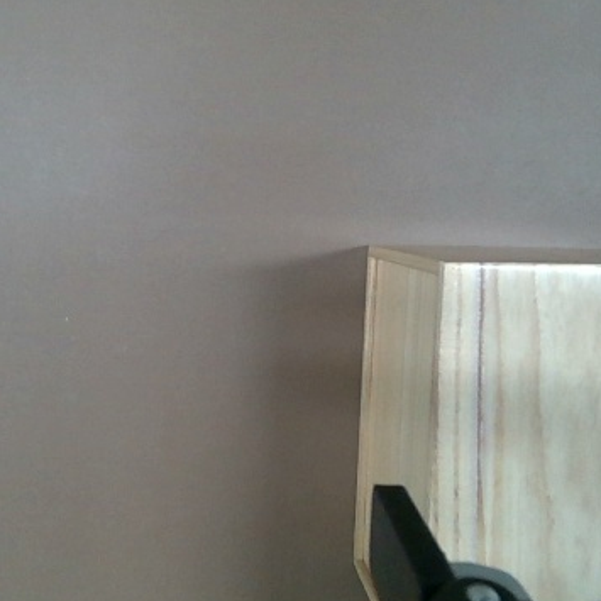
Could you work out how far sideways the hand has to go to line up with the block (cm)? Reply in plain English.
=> Roughly 26.0cm right.
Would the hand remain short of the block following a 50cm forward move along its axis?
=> Nope.
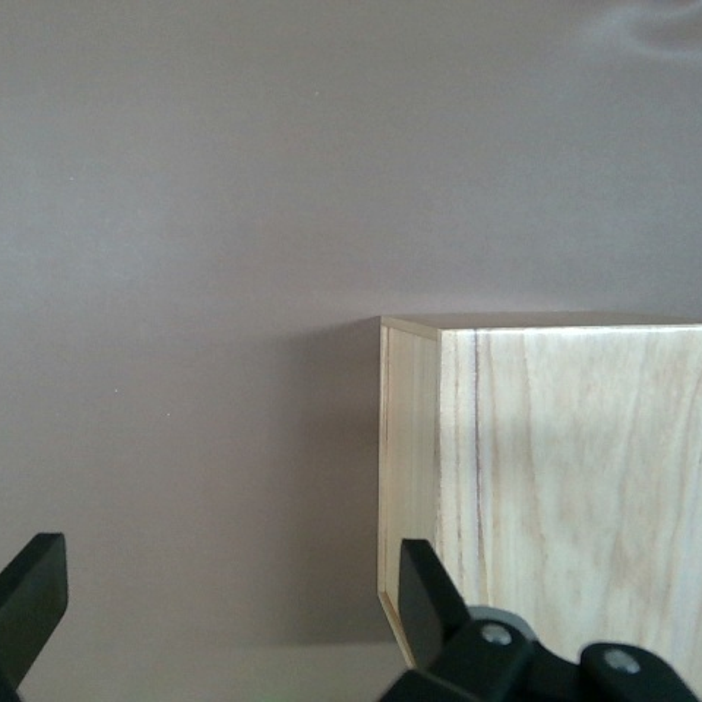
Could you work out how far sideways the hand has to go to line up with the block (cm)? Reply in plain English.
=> Roughly 24.5cm right.
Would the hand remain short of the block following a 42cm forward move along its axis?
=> Nope.
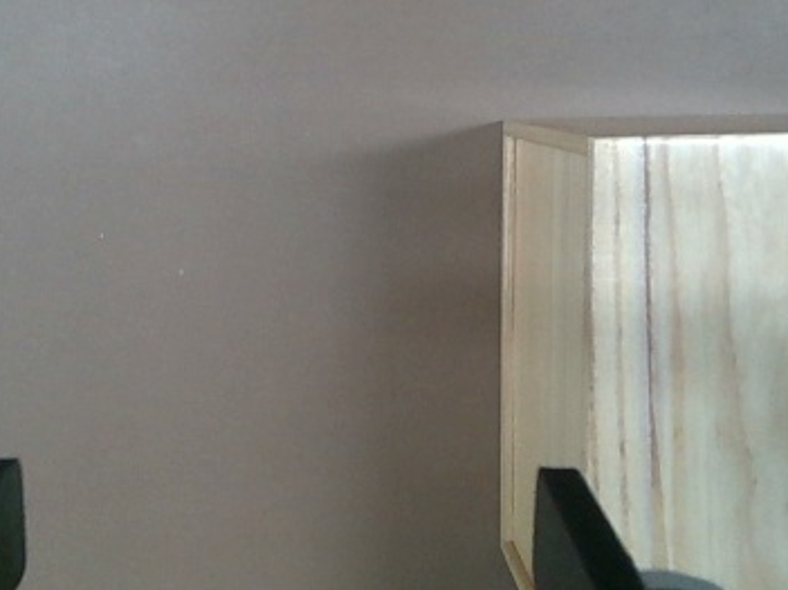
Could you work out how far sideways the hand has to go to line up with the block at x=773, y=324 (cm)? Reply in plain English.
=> Roughly 24.8cm right.
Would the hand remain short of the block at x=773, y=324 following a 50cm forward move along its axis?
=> Nope.
